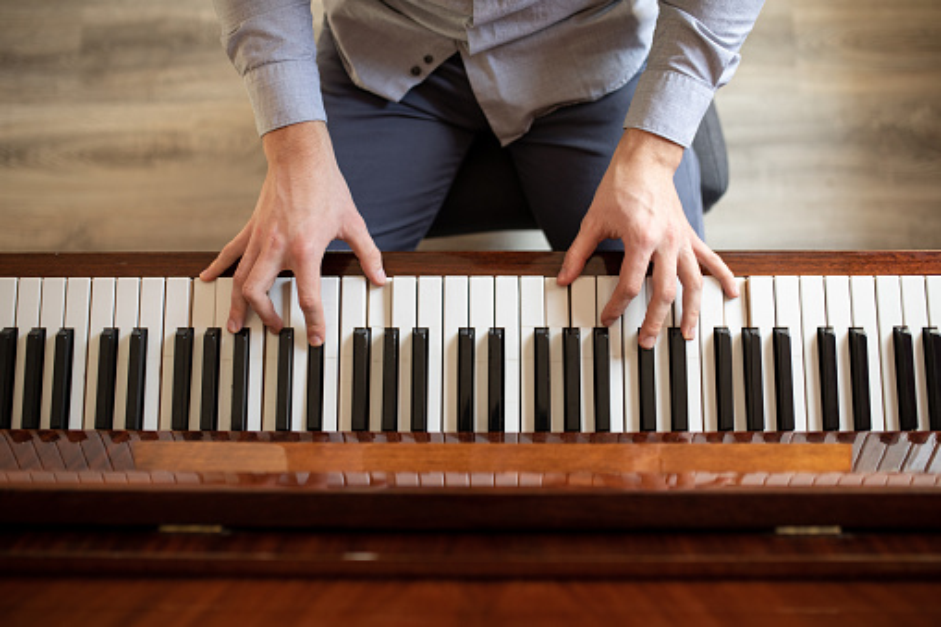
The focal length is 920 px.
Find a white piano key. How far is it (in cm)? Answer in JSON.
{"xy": [435, 343], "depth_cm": 84.8}
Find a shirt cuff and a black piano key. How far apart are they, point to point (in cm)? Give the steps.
Shirt cuff: pixel (670, 106), depth ≈ 87.8 cm
Black piano key: pixel (420, 380), depth ≈ 84.0 cm
Difference across the image ≈ 35.0 cm
Depth difference = 87.8 − 84.0 = 3.8 cm
Total distance = √(difference across the image² + depth difference²) = √(35.0² + 3.8²) = 35.2 cm
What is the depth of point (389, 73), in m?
1.009
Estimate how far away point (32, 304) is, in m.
0.872
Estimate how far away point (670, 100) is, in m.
0.877
